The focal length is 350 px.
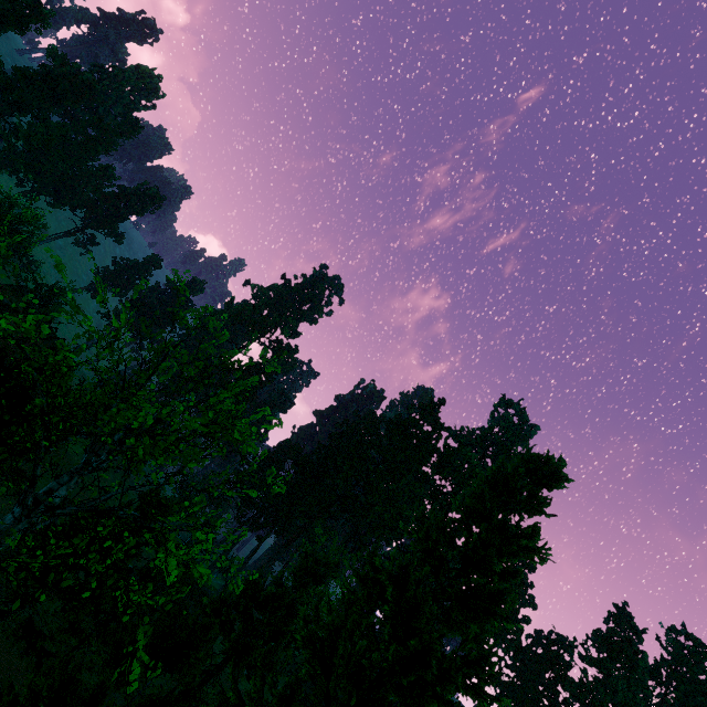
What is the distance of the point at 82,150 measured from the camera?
212 ft

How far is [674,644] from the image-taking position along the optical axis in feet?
169

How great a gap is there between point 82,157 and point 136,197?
10415mm

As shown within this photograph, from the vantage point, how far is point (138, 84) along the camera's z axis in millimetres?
73250

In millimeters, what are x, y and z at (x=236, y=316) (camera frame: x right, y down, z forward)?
(-21121, -6707, 64062)

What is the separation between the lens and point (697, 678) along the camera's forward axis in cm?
4747

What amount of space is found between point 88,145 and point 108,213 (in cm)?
1280

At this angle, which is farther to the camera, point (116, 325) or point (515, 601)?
point (515, 601)

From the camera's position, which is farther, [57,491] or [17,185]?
[17,185]

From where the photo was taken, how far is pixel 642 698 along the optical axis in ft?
152

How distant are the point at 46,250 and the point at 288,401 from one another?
216 ft

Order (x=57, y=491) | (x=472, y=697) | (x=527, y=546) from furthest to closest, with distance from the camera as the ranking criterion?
1. (x=527, y=546)
2. (x=472, y=697)
3. (x=57, y=491)

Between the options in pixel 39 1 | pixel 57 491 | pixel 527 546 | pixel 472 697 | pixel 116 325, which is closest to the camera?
pixel 116 325

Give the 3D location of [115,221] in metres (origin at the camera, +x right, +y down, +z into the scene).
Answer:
(-47.90, -26.56, 71.12)

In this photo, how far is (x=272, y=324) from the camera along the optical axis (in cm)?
6638

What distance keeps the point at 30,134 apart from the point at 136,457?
268ft

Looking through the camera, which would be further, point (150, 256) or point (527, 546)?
point (150, 256)

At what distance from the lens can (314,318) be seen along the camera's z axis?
75938 mm

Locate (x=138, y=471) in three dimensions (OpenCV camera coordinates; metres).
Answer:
(-4.73, 2.59, 7.78)

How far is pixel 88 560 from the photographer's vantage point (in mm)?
13609

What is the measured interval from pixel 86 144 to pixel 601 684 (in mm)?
118428

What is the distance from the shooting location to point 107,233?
74188 millimetres

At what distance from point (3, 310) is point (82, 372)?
152 ft
